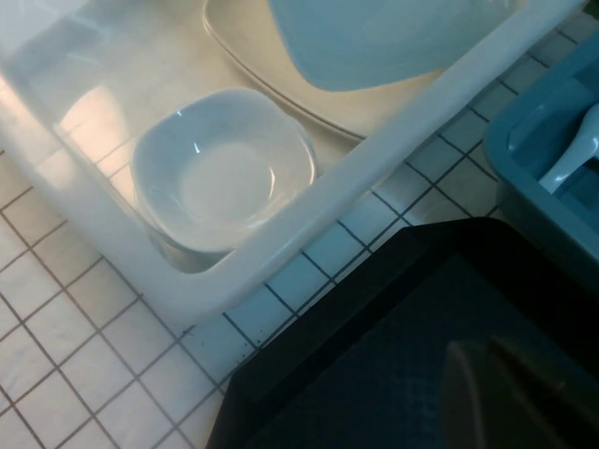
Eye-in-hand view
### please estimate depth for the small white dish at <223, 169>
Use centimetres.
43.5 centimetres

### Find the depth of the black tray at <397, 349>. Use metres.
0.420 metres

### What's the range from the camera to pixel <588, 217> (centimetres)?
46.2 centimetres

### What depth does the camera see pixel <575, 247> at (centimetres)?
36.2 centimetres

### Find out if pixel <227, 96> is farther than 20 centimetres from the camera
Yes

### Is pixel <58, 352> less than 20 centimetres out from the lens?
No

